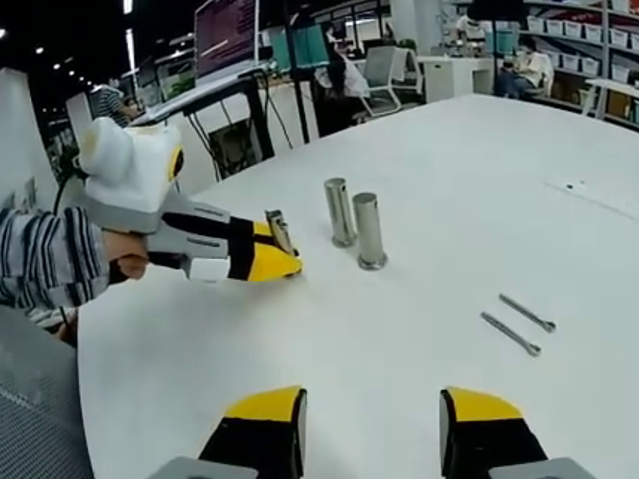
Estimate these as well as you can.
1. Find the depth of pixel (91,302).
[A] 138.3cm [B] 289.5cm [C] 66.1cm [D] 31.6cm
D
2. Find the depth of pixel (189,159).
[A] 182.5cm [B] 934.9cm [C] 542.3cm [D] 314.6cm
A
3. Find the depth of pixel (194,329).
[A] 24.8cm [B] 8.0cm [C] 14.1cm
A
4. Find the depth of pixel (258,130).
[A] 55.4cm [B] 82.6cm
B
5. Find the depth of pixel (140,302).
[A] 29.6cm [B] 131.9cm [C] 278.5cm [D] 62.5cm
A
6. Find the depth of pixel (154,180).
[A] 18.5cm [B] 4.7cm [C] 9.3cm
A
